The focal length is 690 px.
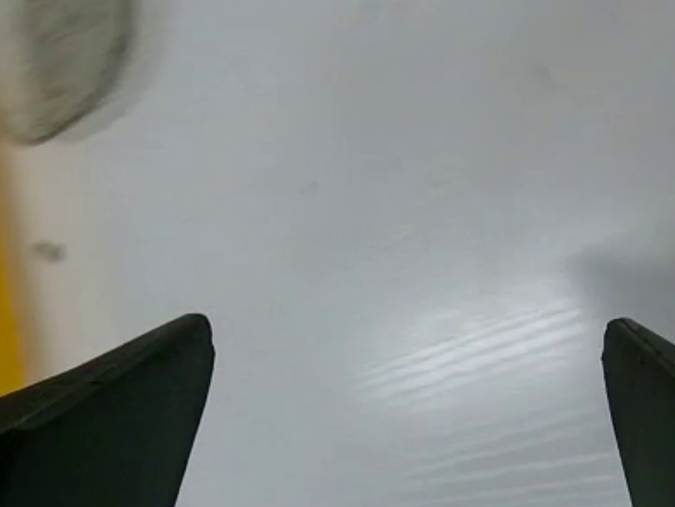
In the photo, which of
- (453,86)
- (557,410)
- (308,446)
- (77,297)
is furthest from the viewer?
(77,297)

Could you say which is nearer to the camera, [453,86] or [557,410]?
[557,410]

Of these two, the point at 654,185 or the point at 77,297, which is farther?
the point at 77,297

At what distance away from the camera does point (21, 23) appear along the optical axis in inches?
17.80

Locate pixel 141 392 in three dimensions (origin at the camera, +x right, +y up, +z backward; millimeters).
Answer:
(-33, -23, -121)

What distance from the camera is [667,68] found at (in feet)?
0.711

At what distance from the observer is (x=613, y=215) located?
228mm

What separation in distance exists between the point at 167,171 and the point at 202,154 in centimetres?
2.7

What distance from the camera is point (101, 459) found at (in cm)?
10.7

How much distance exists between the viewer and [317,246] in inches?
12.18

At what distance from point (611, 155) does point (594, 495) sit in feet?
0.395

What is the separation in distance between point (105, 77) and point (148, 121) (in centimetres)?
4.5

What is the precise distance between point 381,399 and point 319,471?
0.049m

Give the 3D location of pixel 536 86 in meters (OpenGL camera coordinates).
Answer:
(0.074, 0.062, -0.245)

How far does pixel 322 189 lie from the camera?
308mm

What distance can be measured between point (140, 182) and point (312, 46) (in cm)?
13.1

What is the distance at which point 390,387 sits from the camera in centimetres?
28.6

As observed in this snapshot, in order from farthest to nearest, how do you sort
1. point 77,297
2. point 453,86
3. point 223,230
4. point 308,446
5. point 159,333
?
point 77,297
point 223,230
point 308,446
point 453,86
point 159,333

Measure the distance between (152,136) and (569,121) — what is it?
230 millimetres

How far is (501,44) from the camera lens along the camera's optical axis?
0.834 feet

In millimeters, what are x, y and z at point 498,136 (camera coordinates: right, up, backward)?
(62, 45, -255)

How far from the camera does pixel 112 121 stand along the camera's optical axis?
0.399 metres

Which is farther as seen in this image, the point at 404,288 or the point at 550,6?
the point at 404,288
